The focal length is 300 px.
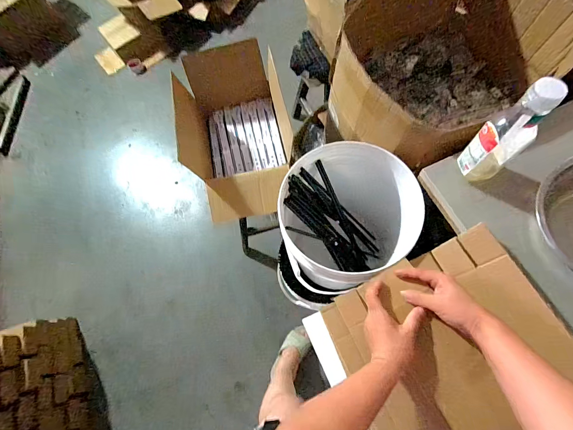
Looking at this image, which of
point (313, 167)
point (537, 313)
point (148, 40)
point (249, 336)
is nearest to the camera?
point (537, 313)

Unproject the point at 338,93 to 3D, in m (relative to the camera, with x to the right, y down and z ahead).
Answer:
(0.132, -0.306, 0.749)

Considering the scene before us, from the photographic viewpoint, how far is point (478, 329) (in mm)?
421

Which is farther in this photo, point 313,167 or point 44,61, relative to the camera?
point 44,61

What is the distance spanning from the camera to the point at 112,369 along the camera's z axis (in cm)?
125.6

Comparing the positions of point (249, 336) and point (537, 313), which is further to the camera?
point (249, 336)

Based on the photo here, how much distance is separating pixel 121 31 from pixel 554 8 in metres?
2.152

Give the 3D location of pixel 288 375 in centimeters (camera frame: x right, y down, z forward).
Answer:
(0.8, 54.4, 100.7)

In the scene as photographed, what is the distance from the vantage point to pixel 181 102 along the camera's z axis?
2.666 feet

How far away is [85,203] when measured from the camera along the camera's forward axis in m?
1.517

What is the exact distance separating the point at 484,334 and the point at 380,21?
0.830 meters

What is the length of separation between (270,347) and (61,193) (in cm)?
129.5

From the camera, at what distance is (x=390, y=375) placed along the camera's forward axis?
420 mm

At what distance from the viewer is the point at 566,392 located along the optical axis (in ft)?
1.099

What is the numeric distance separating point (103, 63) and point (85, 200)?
98.7 cm

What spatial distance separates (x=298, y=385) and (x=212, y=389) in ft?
1.273

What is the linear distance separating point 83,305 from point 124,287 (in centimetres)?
18.3

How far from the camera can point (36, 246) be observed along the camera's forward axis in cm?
138.8

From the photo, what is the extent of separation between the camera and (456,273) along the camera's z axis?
0.542 meters

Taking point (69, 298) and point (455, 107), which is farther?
point (69, 298)

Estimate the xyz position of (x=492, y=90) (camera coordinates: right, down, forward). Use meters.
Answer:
(0.596, -0.359, 0.859)

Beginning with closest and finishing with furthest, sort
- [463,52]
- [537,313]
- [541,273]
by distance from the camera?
[537,313]
[541,273]
[463,52]

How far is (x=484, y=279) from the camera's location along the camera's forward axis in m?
0.509
